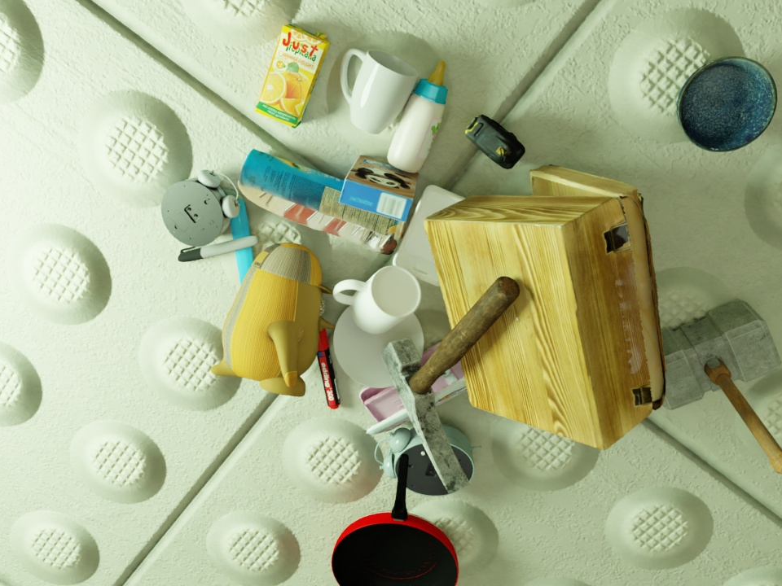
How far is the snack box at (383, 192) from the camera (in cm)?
96.3
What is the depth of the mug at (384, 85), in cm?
96.6
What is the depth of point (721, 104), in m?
0.898
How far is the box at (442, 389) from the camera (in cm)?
110.2
